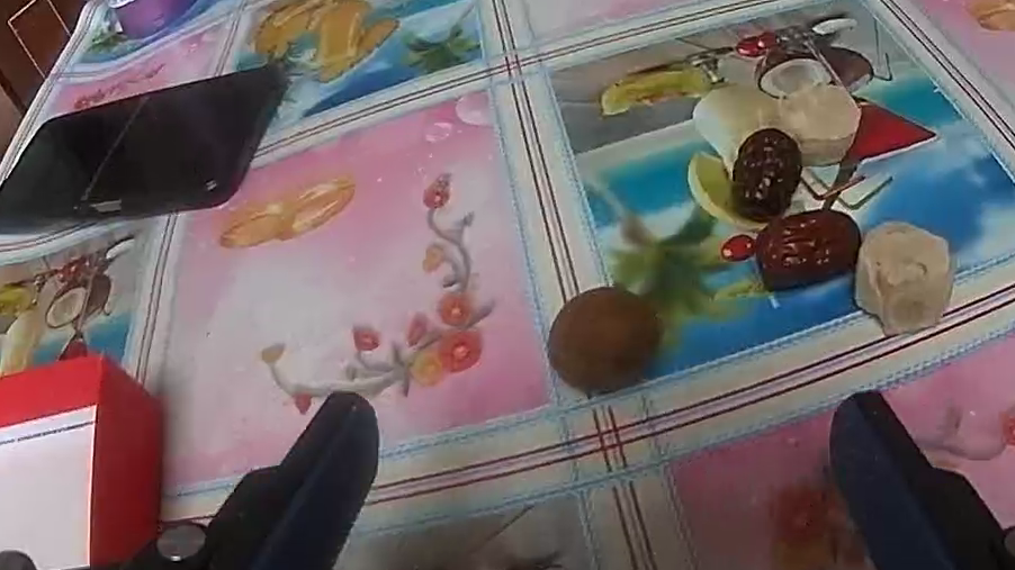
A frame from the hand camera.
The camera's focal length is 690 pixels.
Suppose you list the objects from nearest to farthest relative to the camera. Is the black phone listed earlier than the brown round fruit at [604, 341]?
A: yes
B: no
B
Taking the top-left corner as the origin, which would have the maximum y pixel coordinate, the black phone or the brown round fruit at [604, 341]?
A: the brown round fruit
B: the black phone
A
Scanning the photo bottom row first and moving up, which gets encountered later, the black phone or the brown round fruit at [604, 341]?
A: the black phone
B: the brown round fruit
A
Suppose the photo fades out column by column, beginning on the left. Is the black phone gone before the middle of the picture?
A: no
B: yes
B
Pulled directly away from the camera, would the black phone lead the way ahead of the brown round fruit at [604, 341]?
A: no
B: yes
B
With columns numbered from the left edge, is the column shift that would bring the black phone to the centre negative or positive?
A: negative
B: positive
B
